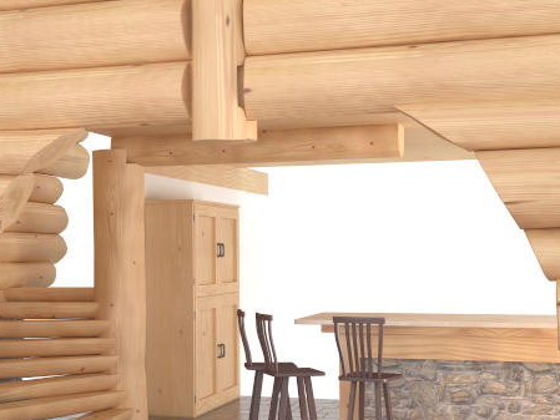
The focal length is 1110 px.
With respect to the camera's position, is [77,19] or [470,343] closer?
[77,19]

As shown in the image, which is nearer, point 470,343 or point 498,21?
point 498,21

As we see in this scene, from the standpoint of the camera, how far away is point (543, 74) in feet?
23.8

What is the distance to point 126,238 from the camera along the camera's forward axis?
11.4m

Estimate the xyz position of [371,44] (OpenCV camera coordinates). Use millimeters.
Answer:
(603, -1116, 7658)

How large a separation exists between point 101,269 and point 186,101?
4.02 meters

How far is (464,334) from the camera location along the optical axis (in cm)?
891

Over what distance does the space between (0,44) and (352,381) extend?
371cm

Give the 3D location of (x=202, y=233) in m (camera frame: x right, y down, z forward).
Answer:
(-0.88, 0.27, 12.55)

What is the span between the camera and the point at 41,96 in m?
8.08

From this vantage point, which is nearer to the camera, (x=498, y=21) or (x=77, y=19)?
(x=498, y=21)

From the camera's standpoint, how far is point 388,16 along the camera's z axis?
7.52 meters

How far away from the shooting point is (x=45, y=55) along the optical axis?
321 inches

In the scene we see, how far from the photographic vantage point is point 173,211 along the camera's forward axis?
1220 cm

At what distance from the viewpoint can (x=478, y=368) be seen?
9.01 meters

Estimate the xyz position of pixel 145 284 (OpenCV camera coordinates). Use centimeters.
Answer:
(-143, 80, 1168)

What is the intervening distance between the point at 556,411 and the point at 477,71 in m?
3.01

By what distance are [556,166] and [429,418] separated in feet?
8.97

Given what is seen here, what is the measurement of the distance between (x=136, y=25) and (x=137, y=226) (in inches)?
157

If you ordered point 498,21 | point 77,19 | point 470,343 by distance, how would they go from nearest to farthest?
point 498,21 → point 77,19 → point 470,343

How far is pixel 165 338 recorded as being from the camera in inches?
480

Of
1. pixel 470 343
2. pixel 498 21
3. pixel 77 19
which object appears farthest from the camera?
pixel 470 343

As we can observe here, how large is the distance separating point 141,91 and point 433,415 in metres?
3.53
